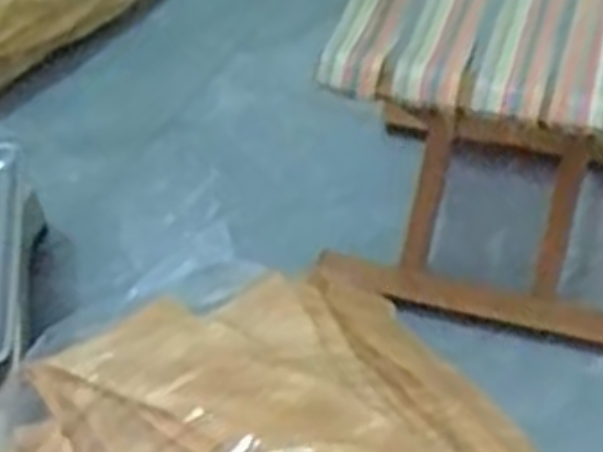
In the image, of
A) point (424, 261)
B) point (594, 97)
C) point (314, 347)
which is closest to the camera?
point (314, 347)

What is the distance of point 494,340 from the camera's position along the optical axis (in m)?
0.96

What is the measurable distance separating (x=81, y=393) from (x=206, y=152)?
17.02 inches

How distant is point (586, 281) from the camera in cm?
103.7

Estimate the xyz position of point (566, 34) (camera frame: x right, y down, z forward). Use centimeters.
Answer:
(19.4, -14.1, 86.6)

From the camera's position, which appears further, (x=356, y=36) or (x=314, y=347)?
(x=356, y=36)

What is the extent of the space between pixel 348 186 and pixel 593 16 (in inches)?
12.98

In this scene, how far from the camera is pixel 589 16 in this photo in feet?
2.89

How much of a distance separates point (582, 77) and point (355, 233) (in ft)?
1.18

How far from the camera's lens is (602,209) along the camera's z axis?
108.2cm

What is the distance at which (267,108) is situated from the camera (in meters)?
1.12

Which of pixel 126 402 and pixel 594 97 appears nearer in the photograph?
pixel 126 402

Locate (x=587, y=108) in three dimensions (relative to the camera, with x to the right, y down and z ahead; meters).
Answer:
(0.197, -0.081, 0.811)

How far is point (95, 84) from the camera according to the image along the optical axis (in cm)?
125.7

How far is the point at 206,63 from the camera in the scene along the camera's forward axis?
1.32 metres

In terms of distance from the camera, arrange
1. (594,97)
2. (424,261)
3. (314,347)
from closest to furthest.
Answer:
(314,347) < (594,97) < (424,261)

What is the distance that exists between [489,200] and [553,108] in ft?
0.76

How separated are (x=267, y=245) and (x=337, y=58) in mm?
273

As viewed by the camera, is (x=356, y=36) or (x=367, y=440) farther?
(x=356, y=36)

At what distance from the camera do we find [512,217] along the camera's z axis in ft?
3.43

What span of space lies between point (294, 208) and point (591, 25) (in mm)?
351

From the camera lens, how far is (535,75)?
0.83 meters

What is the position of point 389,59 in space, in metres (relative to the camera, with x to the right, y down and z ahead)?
(0.063, -0.120, 0.845)
